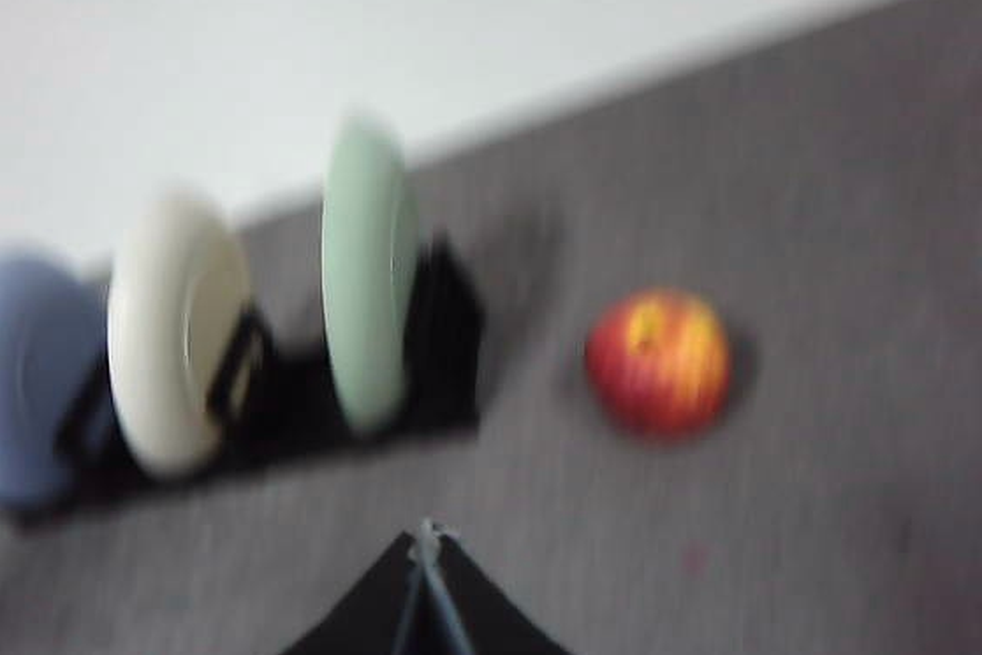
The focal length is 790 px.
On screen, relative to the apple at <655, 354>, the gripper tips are lower.
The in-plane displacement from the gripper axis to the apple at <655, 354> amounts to 11.1 cm to the right and 5.3 cm down.
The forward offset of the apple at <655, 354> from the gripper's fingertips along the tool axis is 27.5 cm.
